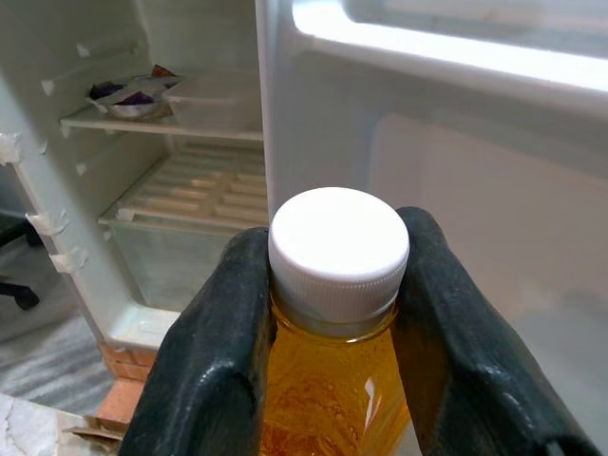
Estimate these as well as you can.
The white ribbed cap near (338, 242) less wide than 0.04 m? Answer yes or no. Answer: yes
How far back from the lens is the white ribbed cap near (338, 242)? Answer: I'd estimate 7.3 cm.
